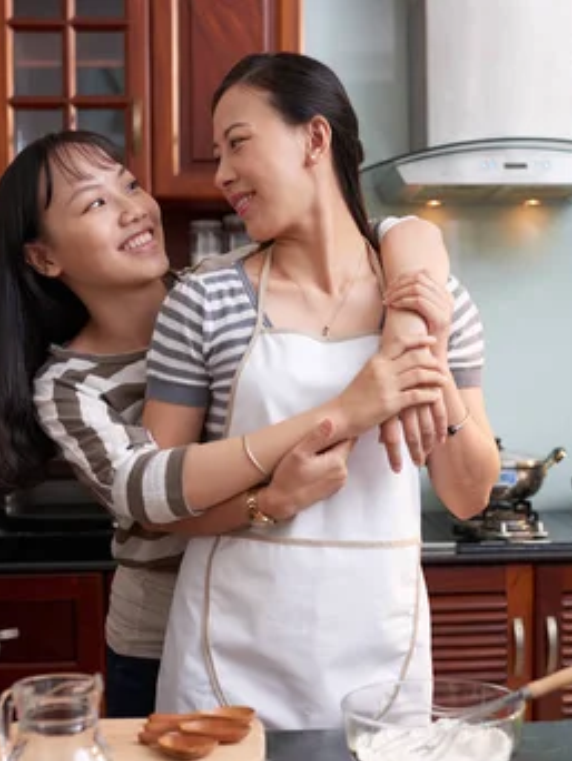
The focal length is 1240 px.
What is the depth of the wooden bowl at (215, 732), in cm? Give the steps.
Edge pixels: (179, 726), (249, 733)
Physical size ≈ 7.6 cm
Size in the image = sqrt((249 - 179)^2 + (733 - 726)^2) = 70 px
Depth = focal length * physical size / size in the image = 1240 * 7.6 / 70 = 134.6 cm
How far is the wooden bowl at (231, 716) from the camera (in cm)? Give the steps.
Edge pixels: (200, 714), (254, 719)
Physical size ≈ 6.1 cm
Size in the image = sqrt((254 - 200)^2 + (719 - 714)^2) = 54 px
Depth = focal length * physical size / size in the image = 1240 * 6.1 / 54 = 140.1 cm
